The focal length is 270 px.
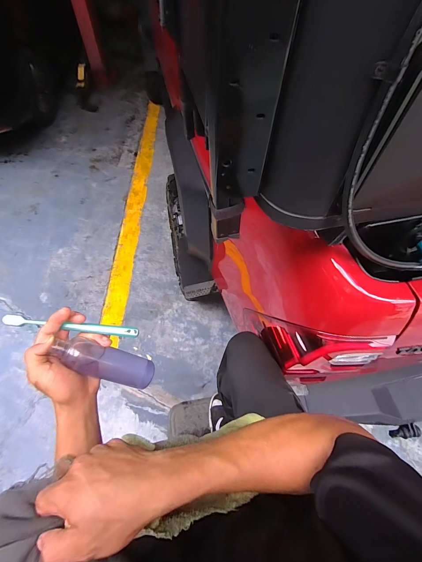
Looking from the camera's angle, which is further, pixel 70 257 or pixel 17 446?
pixel 70 257

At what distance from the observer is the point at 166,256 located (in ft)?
7.257

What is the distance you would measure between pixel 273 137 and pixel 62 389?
1.426 feet

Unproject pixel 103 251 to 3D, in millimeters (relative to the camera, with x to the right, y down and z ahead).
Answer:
(-923, -253, 2293)

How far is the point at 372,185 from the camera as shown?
0.380 meters

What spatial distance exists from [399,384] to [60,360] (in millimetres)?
1174

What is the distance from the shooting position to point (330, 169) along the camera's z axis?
0.355m

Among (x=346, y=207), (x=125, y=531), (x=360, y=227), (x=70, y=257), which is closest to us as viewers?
(x=125, y=531)

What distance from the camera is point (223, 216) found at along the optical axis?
482mm

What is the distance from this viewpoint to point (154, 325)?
1.882 meters

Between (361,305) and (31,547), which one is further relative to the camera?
(361,305)

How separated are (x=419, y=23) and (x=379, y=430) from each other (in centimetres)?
183.6

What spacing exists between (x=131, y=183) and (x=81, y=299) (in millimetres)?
1299

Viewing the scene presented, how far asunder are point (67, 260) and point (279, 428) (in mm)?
2327

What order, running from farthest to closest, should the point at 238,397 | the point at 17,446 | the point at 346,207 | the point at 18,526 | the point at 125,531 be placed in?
the point at 17,446 > the point at 238,397 > the point at 346,207 > the point at 18,526 > the point at 125,531

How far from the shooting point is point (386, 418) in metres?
0.978

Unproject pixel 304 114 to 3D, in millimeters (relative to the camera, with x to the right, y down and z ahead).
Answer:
(113, -202, 322)

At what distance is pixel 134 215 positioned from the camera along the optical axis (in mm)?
2455

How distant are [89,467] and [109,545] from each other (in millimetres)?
64

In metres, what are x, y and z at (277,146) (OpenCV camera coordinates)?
(0.094, -0.189, 0.375)

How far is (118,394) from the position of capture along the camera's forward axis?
166.6 centimetres

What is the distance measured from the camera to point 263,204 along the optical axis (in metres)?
0.455
